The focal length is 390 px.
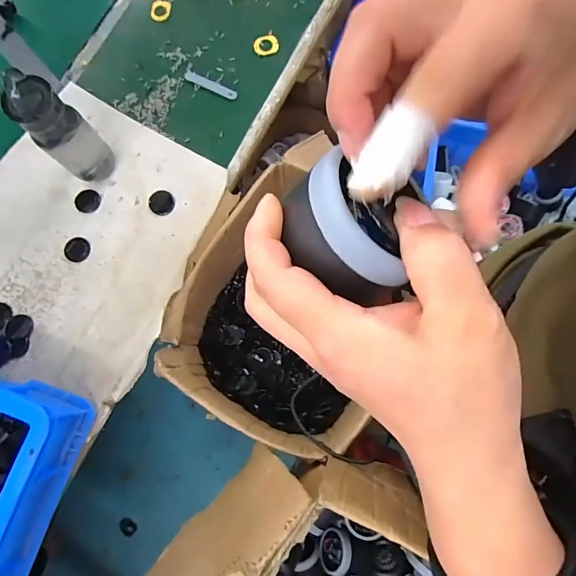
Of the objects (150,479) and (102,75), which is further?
(150,479)

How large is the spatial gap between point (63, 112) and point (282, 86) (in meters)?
0.324

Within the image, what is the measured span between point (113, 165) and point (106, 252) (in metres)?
0.141

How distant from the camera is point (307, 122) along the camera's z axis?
1.206 meters

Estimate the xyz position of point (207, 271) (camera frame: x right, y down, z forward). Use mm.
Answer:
(-130, -26, 631)

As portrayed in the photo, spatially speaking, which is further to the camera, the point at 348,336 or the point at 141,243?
the point at 141,243

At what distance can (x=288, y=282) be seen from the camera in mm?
136

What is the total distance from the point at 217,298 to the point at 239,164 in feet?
0.898

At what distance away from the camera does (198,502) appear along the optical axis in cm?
126.2

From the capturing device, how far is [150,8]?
0.678 metres

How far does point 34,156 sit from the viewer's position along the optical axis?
592mm

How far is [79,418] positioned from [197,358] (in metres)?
0.233

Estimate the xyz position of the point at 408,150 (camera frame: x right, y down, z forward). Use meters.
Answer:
(0.037, -0.042, 0.121)

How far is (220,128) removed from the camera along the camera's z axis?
0.619 meters

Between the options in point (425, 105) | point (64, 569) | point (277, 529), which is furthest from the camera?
point (64, 569)

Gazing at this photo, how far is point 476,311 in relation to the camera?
124 millimetres

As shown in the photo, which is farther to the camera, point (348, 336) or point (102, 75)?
point (102, 75)

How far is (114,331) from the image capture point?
22.05 inches

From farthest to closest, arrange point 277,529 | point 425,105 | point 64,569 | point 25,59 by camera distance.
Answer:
point 64,569
point 25,59
point 277,529
point 425,105

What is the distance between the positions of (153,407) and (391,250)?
133.1cm

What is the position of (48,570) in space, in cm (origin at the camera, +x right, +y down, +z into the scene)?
(-68.8, 81.5, 113.0)

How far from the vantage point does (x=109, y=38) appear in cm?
65.5

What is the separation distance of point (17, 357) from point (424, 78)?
637 millimetres
